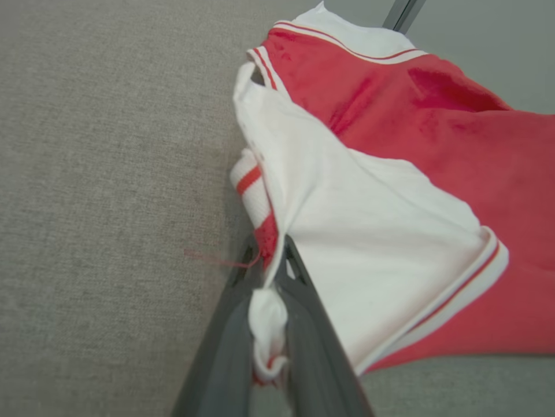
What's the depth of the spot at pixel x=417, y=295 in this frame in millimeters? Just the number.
132
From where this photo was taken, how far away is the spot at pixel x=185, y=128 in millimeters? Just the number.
170
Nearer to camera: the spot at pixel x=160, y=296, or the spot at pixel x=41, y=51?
spot at pixel x=160, y=296
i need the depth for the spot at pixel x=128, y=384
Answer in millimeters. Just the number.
104
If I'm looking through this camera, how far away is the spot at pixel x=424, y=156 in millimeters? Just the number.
210
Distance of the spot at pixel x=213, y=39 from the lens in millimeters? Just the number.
230
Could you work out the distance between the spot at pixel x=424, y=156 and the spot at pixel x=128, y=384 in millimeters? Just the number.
225
